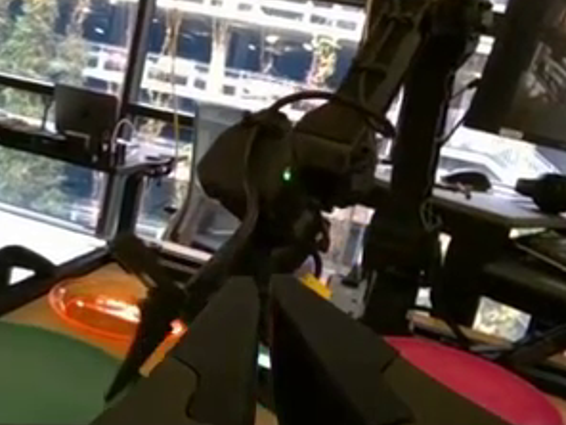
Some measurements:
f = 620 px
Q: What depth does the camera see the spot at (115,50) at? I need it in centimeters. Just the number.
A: 330
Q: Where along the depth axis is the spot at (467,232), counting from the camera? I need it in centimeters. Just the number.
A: 113
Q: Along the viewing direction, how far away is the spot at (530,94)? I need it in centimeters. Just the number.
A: 106
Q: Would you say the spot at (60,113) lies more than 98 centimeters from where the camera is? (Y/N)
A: Y
